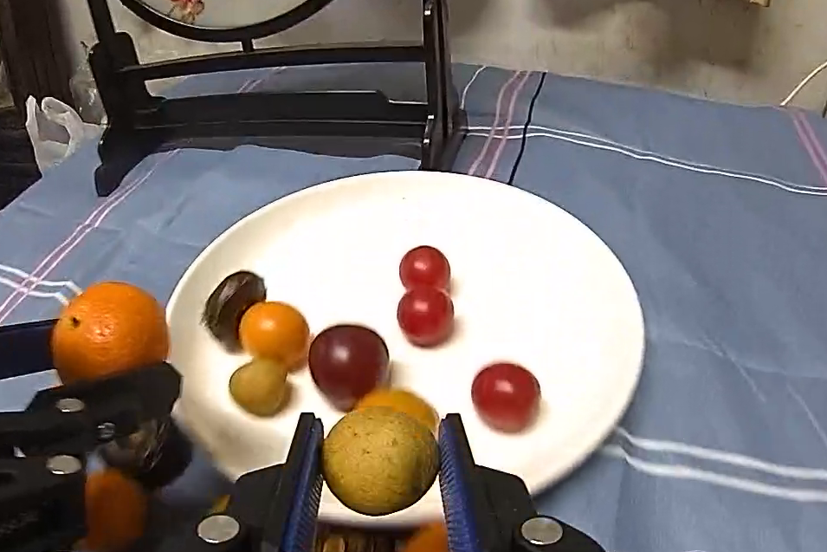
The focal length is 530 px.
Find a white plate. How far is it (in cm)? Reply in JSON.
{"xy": [539, 293], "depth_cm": 30.8}
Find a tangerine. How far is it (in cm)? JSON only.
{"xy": [111, 327], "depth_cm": 15.0}
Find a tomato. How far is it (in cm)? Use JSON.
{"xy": [506, 394], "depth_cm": 22.8}
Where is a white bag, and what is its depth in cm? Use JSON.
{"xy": [54, 125], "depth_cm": 108.7}
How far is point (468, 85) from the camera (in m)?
0.559
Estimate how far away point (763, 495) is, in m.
0.192
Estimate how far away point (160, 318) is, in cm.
16.4
